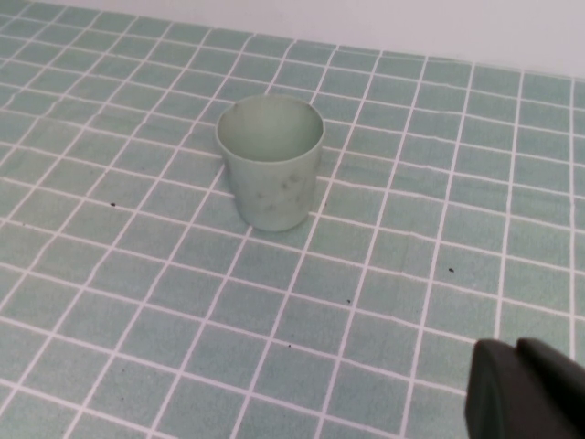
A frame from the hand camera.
What's your best estimate of how long the pale mint-green cup at x=269, y=136 is?
[1] 103 mm [2] 31 mm [3] 70 mm [4] 47 mm
1
From this photo, how wide is the pale mint-green cup at x=269, y=136?
[1] 69 mm [2] 101 mm [3] 149 mm
1
